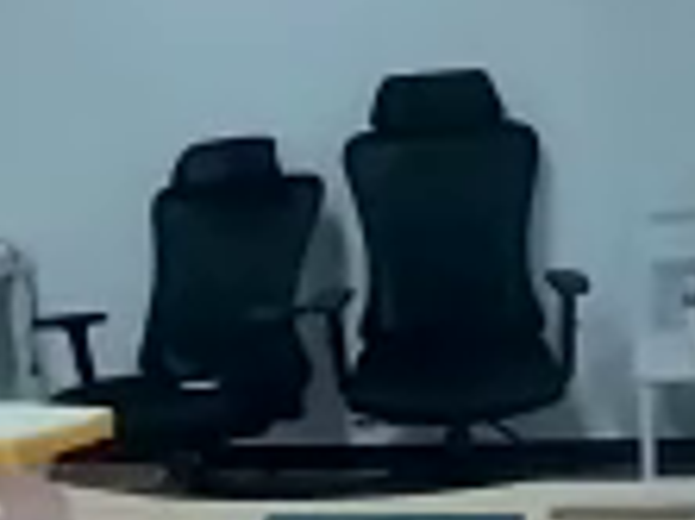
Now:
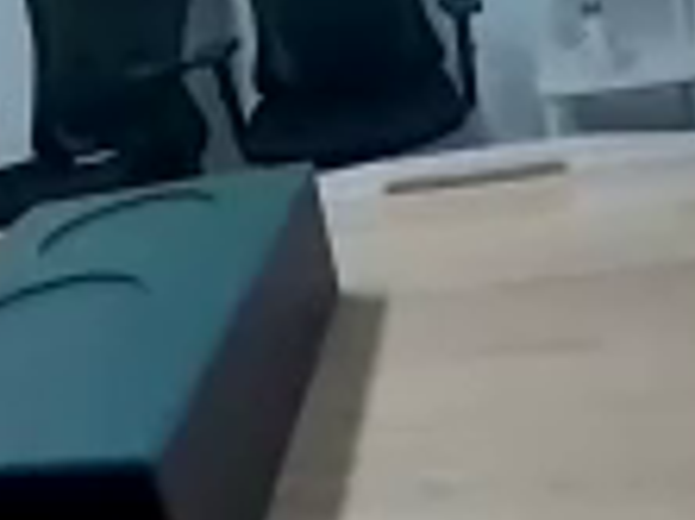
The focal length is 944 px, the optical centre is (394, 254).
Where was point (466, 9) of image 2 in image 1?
[573, 287]
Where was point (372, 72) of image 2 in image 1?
[474, 332]
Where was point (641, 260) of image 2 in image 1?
out of view
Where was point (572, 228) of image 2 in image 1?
out of view
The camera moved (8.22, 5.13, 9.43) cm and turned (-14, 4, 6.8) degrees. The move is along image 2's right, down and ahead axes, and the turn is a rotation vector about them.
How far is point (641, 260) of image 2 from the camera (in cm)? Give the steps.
Same point in image 1: out of view, so can't triangulate
Estimated depth ≈ 44.2 cm
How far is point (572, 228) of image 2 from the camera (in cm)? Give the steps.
Same point in image 1: out of view, so can't triangulate
Estimated depth ≈ 49.5 cm
